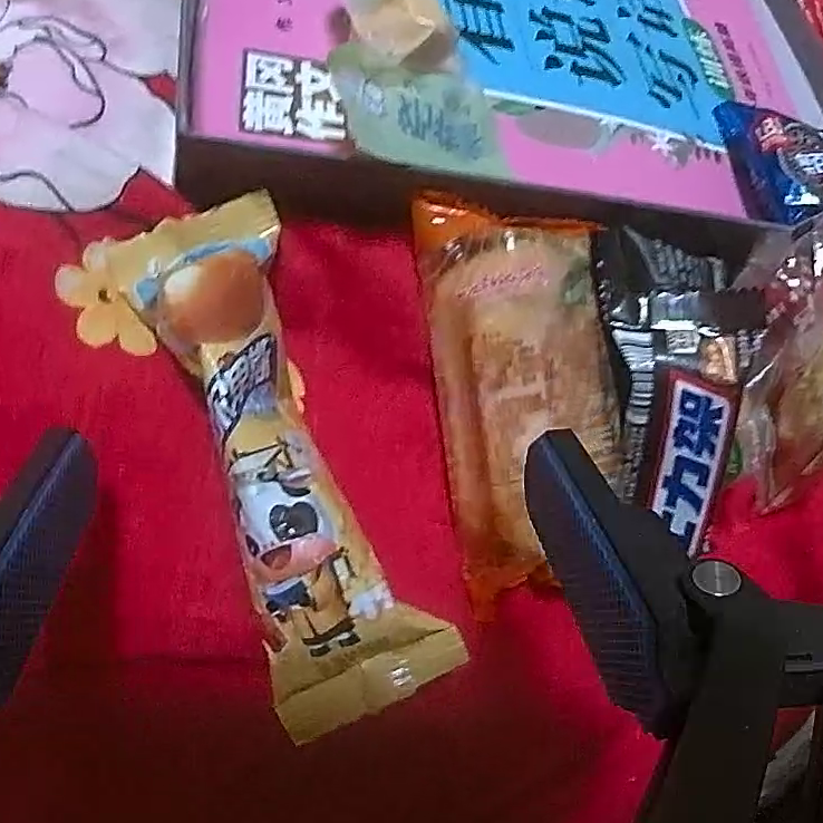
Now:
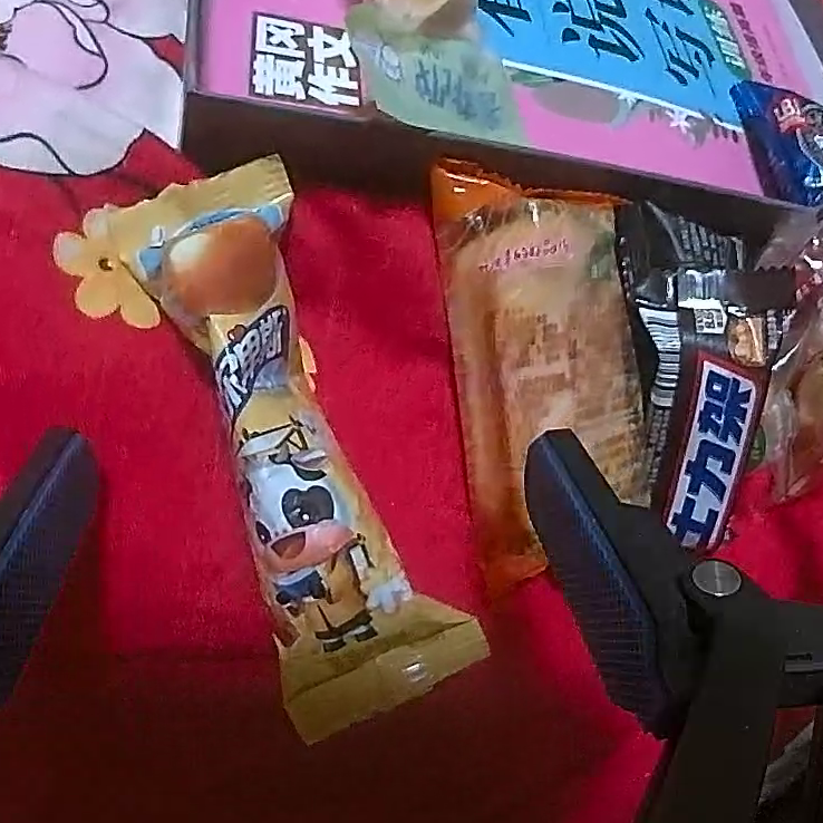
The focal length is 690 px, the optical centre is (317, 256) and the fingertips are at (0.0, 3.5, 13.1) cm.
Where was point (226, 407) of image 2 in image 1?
[217, 429]
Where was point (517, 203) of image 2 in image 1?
[494, 232]
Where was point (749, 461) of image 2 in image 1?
[726, 474]
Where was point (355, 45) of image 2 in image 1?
[339, 82]
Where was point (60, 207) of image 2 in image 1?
[62, 243]
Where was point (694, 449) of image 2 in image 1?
[669, 465]
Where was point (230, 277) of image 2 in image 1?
[221, 307]
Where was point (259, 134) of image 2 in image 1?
[247, 171]
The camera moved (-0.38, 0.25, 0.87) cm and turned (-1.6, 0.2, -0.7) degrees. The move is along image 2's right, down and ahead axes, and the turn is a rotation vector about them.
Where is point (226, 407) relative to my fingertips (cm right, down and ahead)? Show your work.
Same point in image 1: (217, 429)
Lens distortion: too large to triangulate
Depth by eye ≈ 12.0 cm
Right of the camera = (x − centre x) × depth ÷ focal length = (226 − 317) × 12.0 ÷ 690 = -1.6 cm
Down from the camera = (y − centre y) × depth ÷ focal length = (407 − 256) × 12.0 ÷ 690 = 2.6 cm
Offset = (right, down, depth) − fingertips = (-1.6, 2.6, 12.0) − (0.0, 3.5, 13.1) = (-1.6, -0.9, -1.1) cm
Between the fingers? maybe
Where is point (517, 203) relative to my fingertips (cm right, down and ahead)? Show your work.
Same point in image 1: (494, 232)
Lens distortion: too large to triangulate
Depth by eye ≈ 14.9 cm
Right of the camera ≈ 4.5 cm
Down from the camera ≈ -1.2 cm
Offset = (right, down, depth) − fingertips = (4.5, -1.2, 14.9) − (0.0, 3.5, 13.1) = (4.5, -4.7, 1.8) cm
Between the fingers? no
